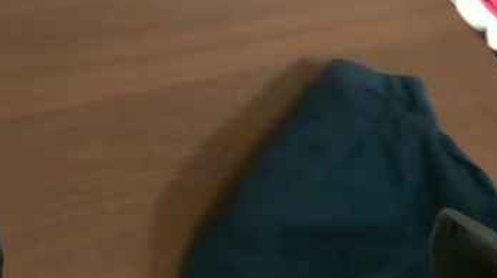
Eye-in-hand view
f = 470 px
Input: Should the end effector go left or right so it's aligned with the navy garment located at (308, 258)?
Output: Right.
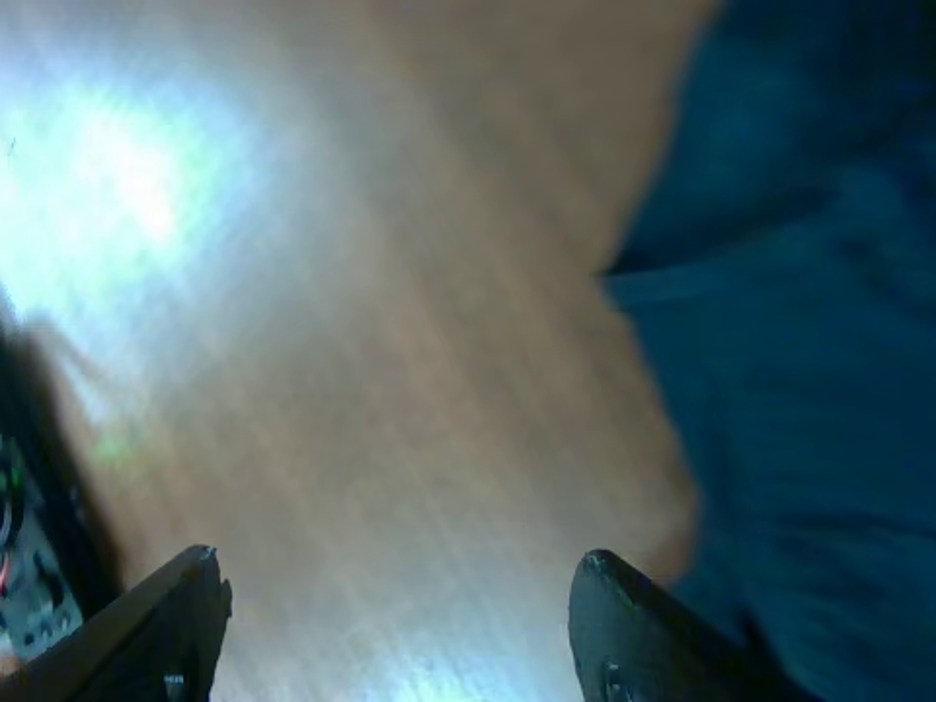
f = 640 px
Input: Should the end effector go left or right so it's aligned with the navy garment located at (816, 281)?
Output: Right.
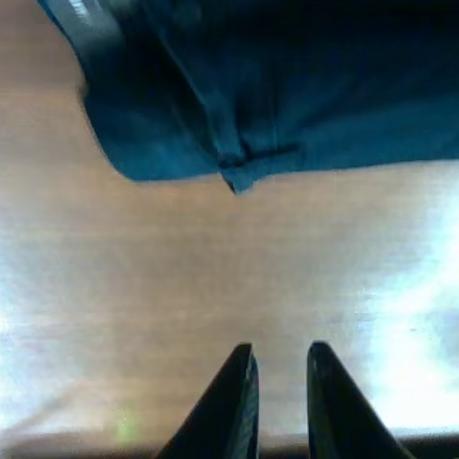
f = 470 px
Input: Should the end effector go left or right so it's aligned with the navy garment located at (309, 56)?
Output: Right.
